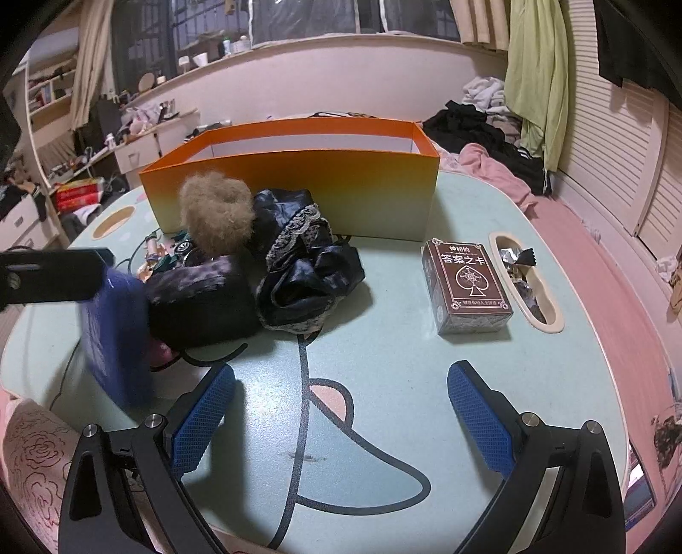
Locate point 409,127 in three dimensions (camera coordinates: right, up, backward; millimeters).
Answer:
(68, 159, -217)

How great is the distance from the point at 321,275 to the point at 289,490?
0.326ft

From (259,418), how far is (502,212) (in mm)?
270

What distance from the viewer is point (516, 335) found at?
12.4cm

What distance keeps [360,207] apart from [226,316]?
0.348 ft

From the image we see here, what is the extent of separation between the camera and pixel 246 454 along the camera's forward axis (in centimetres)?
9.0

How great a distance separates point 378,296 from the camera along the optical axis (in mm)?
151

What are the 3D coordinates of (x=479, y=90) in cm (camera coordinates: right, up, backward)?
(69.4, 98.8, -88.9)

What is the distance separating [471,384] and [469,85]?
4.881 feet

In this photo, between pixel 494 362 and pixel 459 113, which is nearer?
pixel 494 362

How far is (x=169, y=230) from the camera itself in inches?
8.02

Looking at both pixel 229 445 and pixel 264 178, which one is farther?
pixel 264 178

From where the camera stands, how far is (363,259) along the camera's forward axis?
0.174 m

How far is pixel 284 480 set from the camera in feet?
0.271

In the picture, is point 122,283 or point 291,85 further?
point 291,85

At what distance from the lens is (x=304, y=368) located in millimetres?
120

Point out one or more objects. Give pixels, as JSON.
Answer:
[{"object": "hanging green garment", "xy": [534, 73]}]

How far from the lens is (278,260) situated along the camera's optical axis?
0.424 ft
